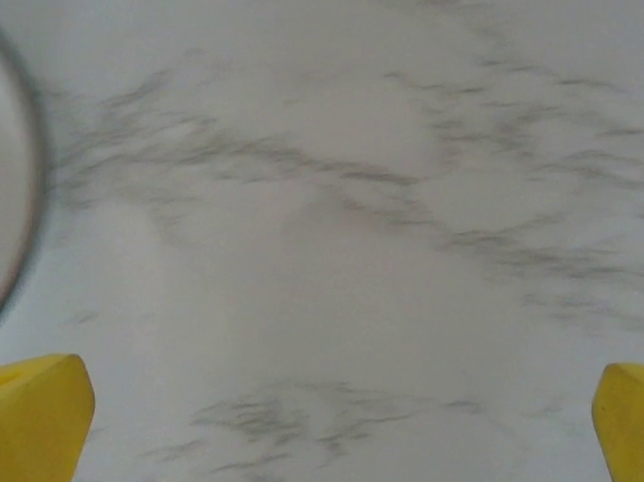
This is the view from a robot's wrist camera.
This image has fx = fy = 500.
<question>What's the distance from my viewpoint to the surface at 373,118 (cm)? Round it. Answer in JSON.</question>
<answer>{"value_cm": 24}</answer>
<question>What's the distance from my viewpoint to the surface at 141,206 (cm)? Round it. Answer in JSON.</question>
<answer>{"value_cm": 23}</answer>
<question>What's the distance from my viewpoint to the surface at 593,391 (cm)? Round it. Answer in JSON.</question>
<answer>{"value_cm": 24}</answer>
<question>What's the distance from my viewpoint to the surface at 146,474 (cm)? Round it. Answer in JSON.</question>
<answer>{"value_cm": 22}</answer>
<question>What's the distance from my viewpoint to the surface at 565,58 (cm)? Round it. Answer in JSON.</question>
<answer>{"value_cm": 25}</answer>
